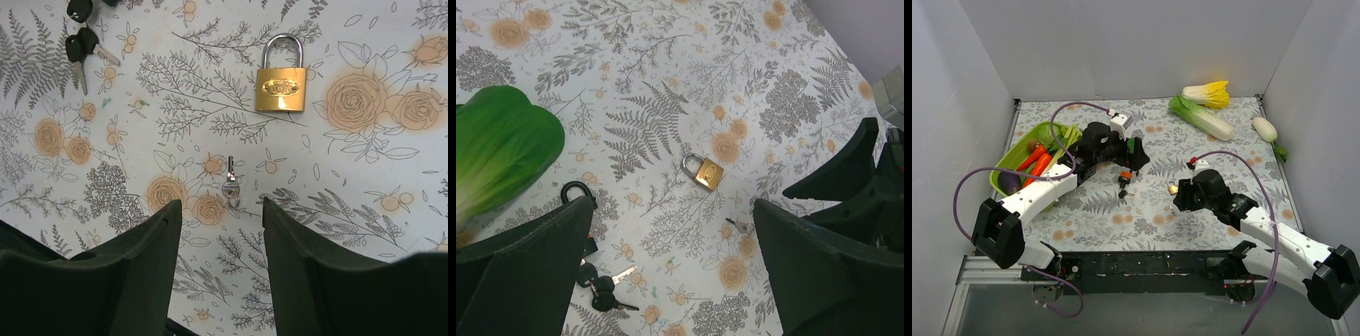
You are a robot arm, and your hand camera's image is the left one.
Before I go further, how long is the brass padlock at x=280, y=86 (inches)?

2.3 in end to end.

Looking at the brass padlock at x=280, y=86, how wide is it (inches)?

Close to 1.4 in.

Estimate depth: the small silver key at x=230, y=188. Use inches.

9.0 in from the camera.

